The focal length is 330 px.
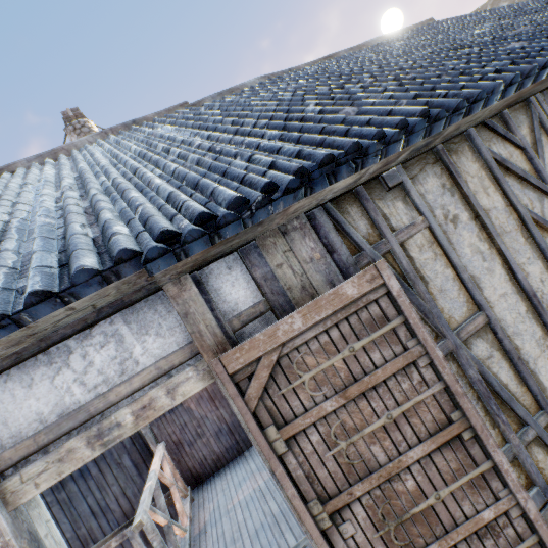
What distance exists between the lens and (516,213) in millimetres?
2888

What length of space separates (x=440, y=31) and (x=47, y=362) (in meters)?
7.27

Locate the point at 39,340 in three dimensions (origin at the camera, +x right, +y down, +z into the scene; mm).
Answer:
(-1298, 369, 1784)

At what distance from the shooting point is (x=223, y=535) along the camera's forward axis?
172 inches

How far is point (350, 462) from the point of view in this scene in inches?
72.8

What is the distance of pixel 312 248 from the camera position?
2335 mm

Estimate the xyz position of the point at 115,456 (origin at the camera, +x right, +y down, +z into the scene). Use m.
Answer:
(-3.26, 3.77, 6.55)

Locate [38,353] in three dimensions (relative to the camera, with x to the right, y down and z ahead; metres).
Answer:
(-1.30, 0.44, 1.78)

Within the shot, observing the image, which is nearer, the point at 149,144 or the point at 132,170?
the point at 132,170

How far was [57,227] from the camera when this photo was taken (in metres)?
2.11

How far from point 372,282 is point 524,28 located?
3.94 metres

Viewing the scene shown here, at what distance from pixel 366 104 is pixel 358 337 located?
1.90 metres

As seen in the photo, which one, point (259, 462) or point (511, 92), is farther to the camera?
point (259, 462)

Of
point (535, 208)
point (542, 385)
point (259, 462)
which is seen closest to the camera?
point (542, 385)

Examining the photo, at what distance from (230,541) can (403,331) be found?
413cm

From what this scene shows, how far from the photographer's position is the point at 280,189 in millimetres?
1688

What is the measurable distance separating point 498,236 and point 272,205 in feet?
7.06

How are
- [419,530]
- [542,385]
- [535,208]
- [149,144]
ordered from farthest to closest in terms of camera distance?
[149,144] > [535,208] > [542,385] > [419,530]

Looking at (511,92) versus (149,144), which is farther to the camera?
(149,144)

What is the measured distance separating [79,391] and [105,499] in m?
6.37

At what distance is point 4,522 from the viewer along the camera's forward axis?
1.55 m

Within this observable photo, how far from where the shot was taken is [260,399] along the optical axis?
1876 millimetres

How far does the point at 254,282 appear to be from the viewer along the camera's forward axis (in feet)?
7.20
